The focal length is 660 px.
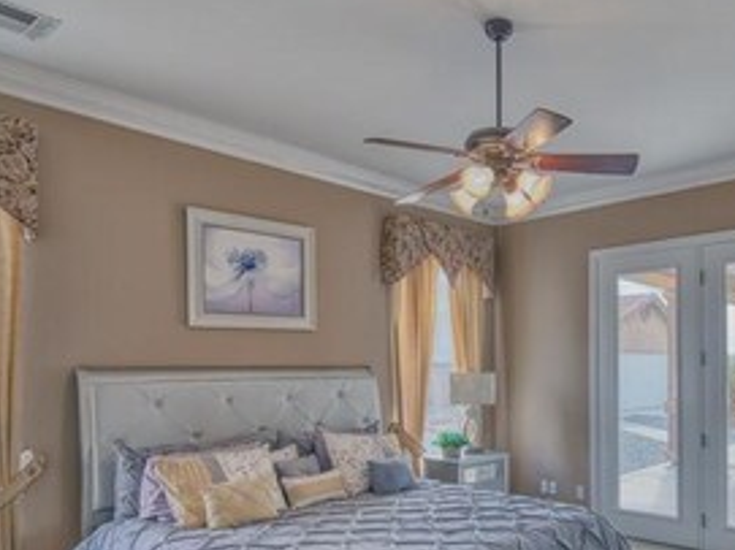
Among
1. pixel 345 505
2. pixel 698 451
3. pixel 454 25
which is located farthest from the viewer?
pixel 698 451

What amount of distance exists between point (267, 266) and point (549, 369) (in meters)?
2.53

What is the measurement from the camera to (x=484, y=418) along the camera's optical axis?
19.1 ft

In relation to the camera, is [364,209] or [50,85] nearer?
[50,85]

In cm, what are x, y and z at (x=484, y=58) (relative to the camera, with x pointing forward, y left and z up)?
(332, -60, 103)

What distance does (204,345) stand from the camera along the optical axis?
14.5 feet

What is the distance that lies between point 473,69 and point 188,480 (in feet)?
8.28

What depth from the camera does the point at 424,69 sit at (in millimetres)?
3485

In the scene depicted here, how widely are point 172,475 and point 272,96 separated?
2.10 meters

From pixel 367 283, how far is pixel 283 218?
80 centimetres

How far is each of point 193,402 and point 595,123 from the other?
2938 mm

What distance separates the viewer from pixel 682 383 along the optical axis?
4.56 meters

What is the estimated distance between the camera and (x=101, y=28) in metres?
3.43

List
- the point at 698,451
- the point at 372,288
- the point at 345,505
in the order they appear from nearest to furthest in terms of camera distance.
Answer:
the point at 345,505 < the point at 698,451 < the point at 372,288

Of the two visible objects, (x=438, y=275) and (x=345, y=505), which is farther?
(x=438, y=275)

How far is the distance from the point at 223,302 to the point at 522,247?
2712mm

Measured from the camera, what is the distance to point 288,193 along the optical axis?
490cm

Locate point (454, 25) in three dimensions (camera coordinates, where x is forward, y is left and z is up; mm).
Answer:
(3041, -418, 1068)

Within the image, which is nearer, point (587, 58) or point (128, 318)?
point (587, 58)

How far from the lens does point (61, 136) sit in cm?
408

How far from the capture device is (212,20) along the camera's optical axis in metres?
3.25

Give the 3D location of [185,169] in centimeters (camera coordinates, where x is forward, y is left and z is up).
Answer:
(448, 102, 59)

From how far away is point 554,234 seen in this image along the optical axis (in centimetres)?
563
